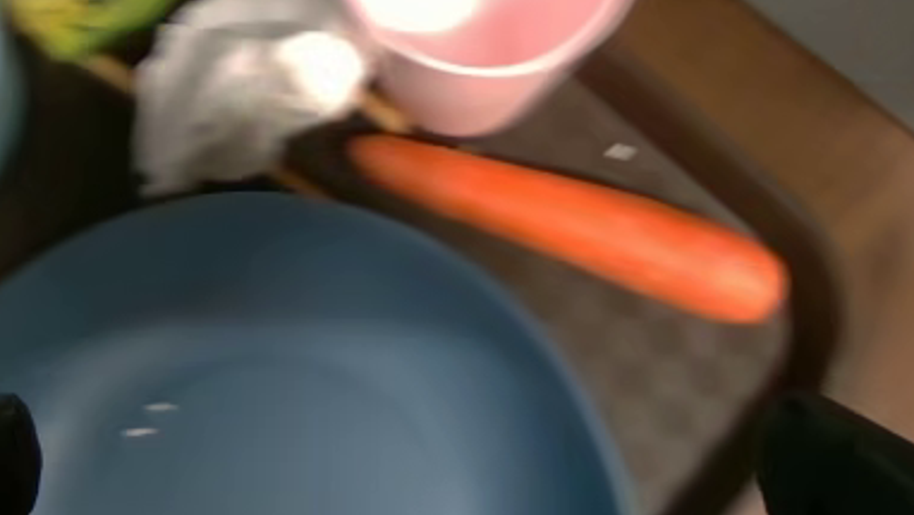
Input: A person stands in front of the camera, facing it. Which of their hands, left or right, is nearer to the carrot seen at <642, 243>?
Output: left
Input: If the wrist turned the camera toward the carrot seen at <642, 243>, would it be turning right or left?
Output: right
